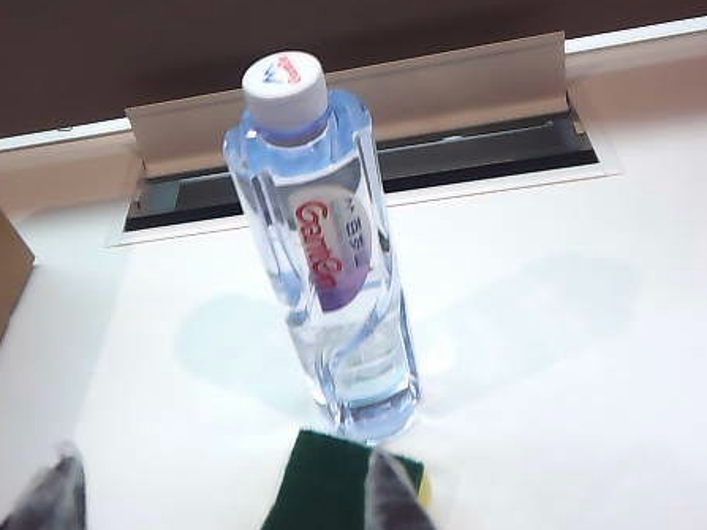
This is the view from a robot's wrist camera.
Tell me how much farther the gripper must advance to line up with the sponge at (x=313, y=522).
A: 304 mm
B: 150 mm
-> B
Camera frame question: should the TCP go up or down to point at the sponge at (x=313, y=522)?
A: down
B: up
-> A
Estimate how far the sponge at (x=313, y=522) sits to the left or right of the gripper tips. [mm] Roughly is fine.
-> Right: 14 mm
